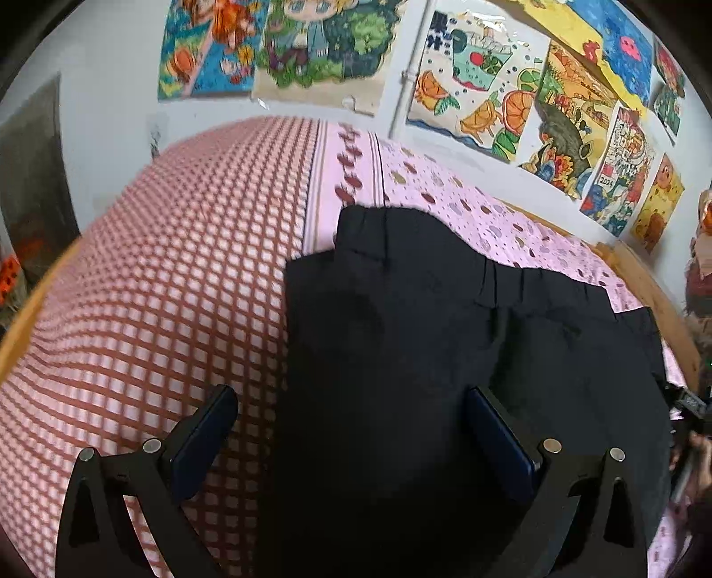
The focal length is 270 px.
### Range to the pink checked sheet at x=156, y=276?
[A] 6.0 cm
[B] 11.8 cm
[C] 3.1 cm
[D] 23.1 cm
[B]

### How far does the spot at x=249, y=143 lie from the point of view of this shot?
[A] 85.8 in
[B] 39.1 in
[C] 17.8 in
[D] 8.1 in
[D]

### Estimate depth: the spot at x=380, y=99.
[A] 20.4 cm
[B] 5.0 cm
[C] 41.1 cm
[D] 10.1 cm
[C]

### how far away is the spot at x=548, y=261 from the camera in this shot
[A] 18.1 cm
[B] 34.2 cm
[B]

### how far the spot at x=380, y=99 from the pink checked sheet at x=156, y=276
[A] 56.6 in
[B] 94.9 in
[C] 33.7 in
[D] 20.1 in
[D]

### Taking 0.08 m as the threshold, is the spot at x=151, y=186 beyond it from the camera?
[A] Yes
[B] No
[A]

